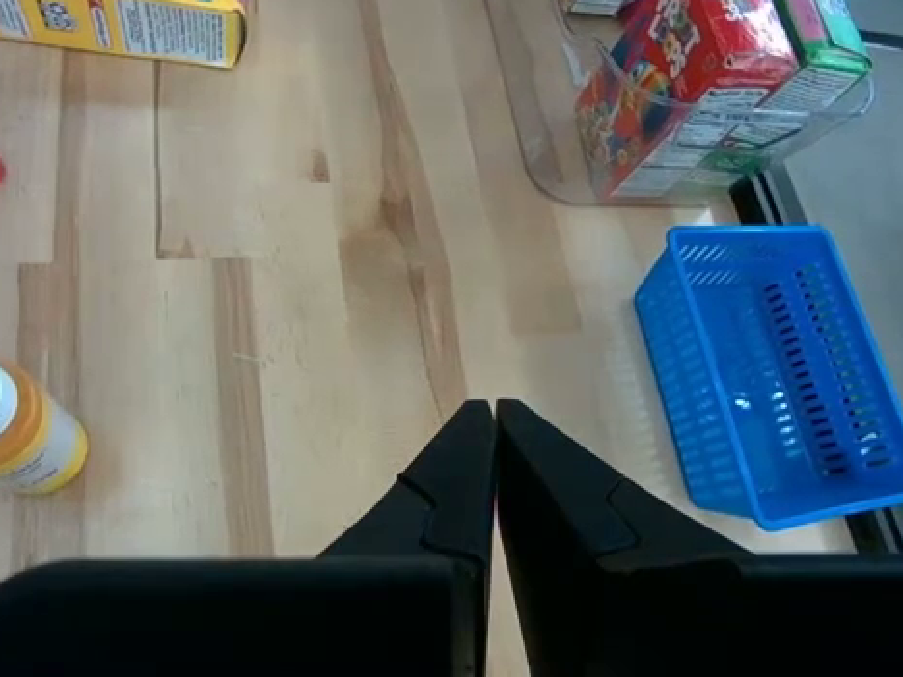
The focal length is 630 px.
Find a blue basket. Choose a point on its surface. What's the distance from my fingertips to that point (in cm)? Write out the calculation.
Where the fingertips would meet: pixel (507, 437), depth ~ 10.9 cm
Blue basket: pixel (799, 456), depth ~ 36.2 cm
Ahead = object depth - fingertip depth = 36.2 - 10.9 = 25.3 cm
Right of the fingertips ~ 19.4 cm
Down from the fingertips ~ 5.5 cm
Straight-line distance = sqrt(ahead**2 + right**2 + down**2) = sqrt(25.3**2 + 19.4**2 + 5.5**2) = 32.4 cm
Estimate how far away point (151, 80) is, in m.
0.334
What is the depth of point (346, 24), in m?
0.387
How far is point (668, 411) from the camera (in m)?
0.347
